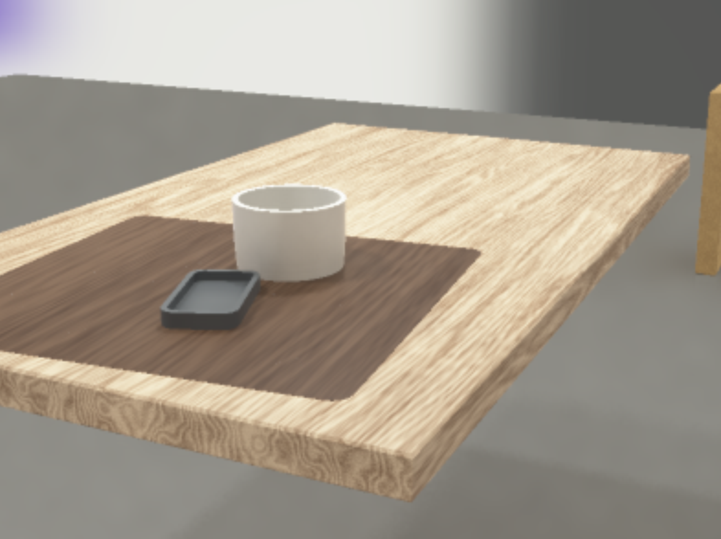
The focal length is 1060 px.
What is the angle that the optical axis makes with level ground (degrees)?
18 deg.
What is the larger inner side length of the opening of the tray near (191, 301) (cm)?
9 centimeters.
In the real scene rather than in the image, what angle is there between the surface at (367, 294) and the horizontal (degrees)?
0 deg.
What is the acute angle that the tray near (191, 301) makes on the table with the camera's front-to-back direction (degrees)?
6 deg.
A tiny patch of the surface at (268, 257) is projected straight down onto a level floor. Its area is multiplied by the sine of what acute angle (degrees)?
3 deg.
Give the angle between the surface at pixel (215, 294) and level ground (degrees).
0 deg.
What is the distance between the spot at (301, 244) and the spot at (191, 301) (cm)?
10 centimeters.
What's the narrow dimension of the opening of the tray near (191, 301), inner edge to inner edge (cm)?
5 centimeters.
